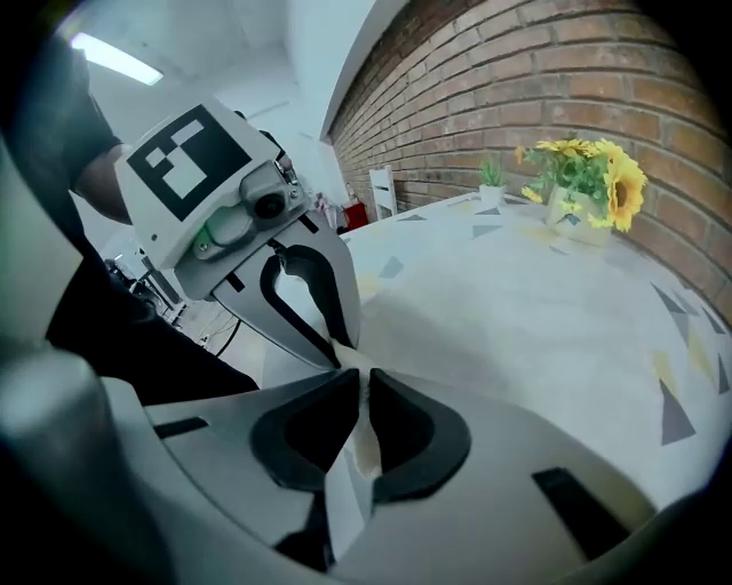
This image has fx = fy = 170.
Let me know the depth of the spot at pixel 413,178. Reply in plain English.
Roughly 29.4 inches.
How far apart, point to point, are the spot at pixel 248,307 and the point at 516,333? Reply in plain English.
Approximately 8.1 inches.
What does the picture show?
Two grippers pinch a small pale piece of material over a light table with triangle patterns, with potted plants and a brick wall behind it and a person at the left.
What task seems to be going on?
Handling a pale, soft-looking item with two grippers
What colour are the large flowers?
Yellow
